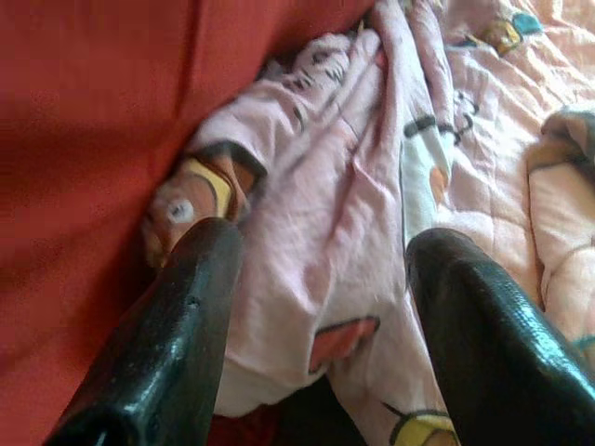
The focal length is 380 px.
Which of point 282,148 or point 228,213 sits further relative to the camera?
point 282,148

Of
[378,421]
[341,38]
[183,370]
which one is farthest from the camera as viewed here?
[341,38]

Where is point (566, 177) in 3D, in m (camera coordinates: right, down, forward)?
(0.226, -0.038, 0.318)

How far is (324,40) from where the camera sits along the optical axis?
34.7 centimetres

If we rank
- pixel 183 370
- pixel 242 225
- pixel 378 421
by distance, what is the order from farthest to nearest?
pixel 378 421
pixel 242 225
pixel 183 370

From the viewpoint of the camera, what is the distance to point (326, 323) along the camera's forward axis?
0.228 metres

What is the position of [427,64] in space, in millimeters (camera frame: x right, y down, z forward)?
(134, -165, 395)

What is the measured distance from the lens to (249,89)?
0.835ft

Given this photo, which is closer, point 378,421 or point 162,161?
point 162,161

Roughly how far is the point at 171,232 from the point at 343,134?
15.0 centimetres

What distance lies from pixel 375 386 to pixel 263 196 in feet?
0.503

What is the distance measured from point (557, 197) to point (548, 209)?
0.050 ft

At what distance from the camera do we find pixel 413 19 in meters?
0.485

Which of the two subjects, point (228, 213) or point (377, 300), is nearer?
point (228, 213)

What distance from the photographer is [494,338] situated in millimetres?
62

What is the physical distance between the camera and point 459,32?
524 millimetres

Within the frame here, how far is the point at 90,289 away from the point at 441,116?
299 millimetres

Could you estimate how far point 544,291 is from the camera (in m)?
0.259

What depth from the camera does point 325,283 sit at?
0.726ft

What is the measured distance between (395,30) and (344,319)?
12.25 inches

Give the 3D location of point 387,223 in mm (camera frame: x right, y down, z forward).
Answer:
(57, 1, 249)

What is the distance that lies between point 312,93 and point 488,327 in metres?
0.239

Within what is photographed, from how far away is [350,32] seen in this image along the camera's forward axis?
0.423 metres
